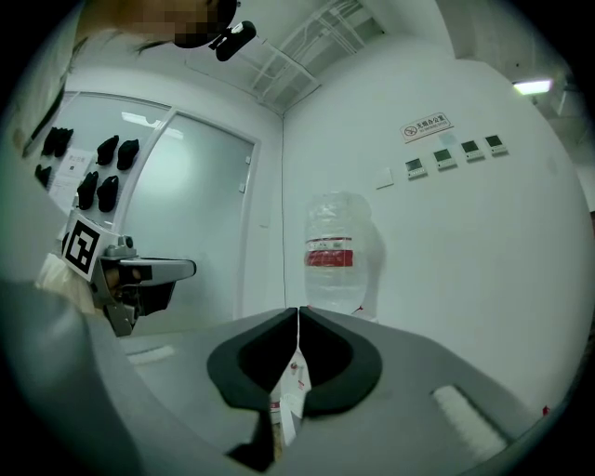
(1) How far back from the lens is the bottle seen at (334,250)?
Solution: 48.1 centimeters.
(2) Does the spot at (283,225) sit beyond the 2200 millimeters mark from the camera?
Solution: No.
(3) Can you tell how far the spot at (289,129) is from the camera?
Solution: 146.1 centimeters.
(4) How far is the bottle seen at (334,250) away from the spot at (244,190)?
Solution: 111.8 centimeters.
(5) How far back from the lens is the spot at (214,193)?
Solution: 106.9 centimeters.
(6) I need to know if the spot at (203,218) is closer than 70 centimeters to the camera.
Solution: No.
